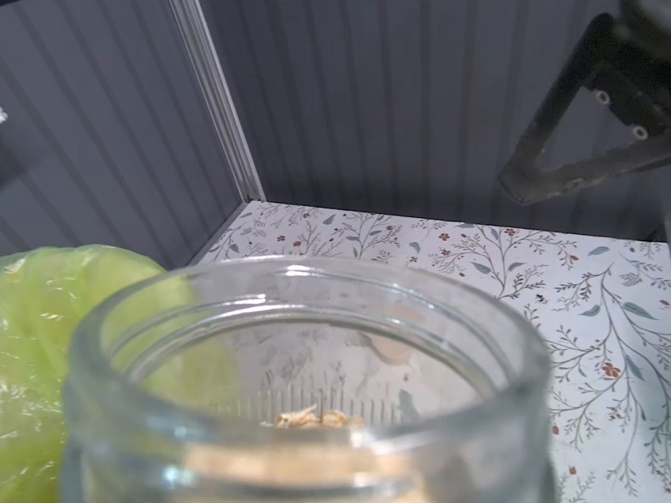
pixel 330,44 depth (from camera)	58 cm
pixel 639,438 depth (from camera)	37 cm
pixel 317,86 depth (from camera)	63 cm
pixel 0,144 depth (from camera)	41 cm
pixel 126,203 depth (from camera)	57 cm
pixel 146,99 depth (from camera)	59 cm
